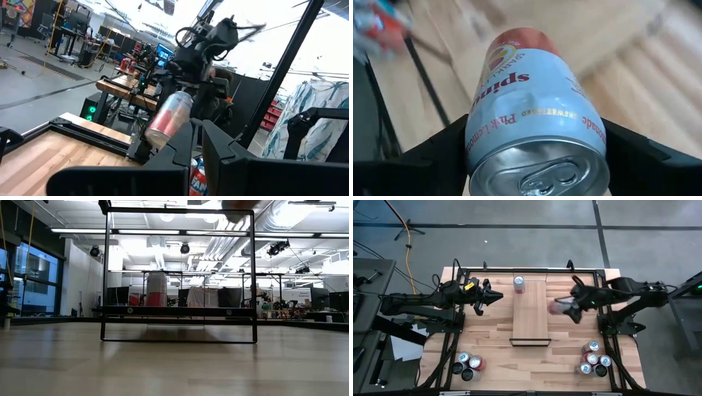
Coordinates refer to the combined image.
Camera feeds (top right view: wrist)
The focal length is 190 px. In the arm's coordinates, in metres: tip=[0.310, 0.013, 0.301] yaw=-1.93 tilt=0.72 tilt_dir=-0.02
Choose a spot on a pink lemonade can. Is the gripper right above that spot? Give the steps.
Pink lemonade can: pixel (535, 118)
Where the gripper would land: (537, 121)
Offset right in the image ≈ 0.007 m
Offset up in the image ≈ -0.006 m
Image right, in the arm's axes = (cos(yaw), sin(yaw)) = (cos(-1.93), sin(-1.93)) = (-0.352, -0.936)
Image up, in the arm's axes = (-sin(yaw), cos(yaw)) = (0.936, -0.352)
Move = offset right × image right + offset up × image up = 0.007 × (-0.352, -0.936) + (-0.006) × (0.936, -0.352) = (-0.008, -0.004) m
New position = tip + move = (0.310, 0.013) + (-0.008, -0.004) = (0.302, 0.009) m
Length of the move = √((-0.008)² + (-0.004)²) = 0.009 m
Lined up (within 0.02 m)? 0.009 < 0.02, so yes
